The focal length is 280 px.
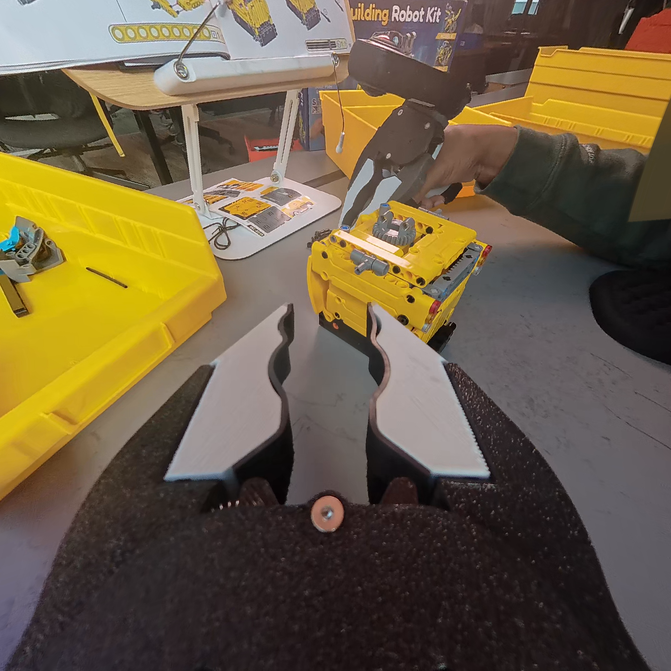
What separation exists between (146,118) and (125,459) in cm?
212.1

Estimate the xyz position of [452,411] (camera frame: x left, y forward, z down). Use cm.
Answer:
(-3.2, 7.8, 2.1)

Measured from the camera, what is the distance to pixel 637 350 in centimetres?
25.9

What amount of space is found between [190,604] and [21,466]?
0.183m

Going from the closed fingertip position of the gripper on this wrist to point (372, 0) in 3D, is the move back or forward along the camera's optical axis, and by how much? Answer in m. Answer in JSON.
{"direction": "forward", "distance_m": 0.326}

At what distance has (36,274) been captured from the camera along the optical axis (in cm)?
29.8

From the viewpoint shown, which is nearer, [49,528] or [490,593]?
[490,593]

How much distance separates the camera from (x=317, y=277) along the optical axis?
209 mm

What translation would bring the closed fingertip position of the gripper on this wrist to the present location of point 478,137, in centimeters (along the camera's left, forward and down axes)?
(-14.9, 14.0, -19.1)

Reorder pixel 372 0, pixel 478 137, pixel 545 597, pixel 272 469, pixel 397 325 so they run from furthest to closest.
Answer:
pixel 372 0 → pixel 478 137 → pixel 397 325 → pixel 272 469 → pixel 545 597

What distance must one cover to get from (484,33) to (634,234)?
253.3 cm

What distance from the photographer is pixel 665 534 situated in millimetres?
166

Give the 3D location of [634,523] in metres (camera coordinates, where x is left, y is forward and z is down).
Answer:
(-0.180, 0.170, 0.113)

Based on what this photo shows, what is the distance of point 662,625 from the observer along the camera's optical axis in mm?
141

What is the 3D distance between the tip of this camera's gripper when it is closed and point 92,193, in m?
0.249

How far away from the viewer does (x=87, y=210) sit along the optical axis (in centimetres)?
25.5

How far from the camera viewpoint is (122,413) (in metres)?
0.206

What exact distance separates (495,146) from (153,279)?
0.375 metres

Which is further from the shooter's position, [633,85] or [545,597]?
[633,85]

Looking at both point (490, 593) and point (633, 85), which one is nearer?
point (490, 593)

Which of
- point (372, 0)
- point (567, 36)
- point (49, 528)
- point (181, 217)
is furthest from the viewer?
point (567, 36)

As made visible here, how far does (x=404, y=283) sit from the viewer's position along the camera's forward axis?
0.537 feet

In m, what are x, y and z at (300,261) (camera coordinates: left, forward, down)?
(0.043, 0.341, -0.089)

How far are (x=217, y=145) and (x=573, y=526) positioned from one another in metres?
3.359

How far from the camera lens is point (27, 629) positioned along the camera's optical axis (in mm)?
121

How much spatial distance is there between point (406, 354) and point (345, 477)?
12.1 centimetres

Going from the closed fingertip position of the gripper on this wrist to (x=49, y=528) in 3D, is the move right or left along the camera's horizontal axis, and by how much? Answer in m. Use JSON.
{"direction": "left", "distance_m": 0.163}
